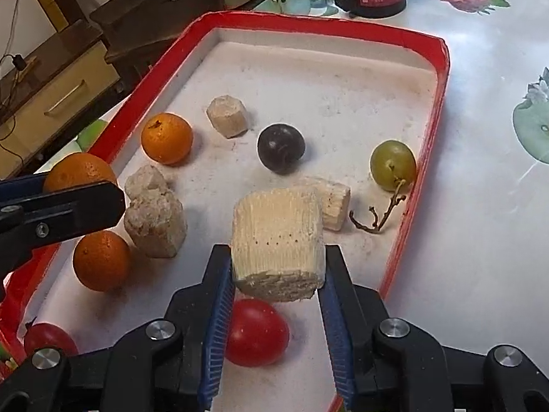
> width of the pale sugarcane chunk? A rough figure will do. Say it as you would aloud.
Three centimetres
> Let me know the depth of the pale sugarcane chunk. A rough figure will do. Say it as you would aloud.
Eleven centimetres
